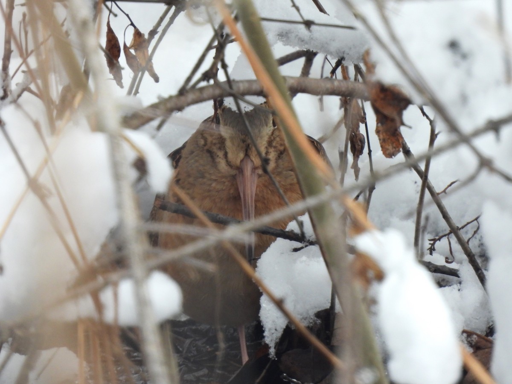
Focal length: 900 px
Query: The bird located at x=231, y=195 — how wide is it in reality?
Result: Something like 0.09 m.
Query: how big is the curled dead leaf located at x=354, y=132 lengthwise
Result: Looks like 0.05 m.
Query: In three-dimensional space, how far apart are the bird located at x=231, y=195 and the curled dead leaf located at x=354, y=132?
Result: Looks like 0.12 m.
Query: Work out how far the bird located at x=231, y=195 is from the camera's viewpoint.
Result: I'd say 0.64 m.
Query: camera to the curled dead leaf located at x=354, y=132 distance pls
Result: About 0.56 m from the camera.
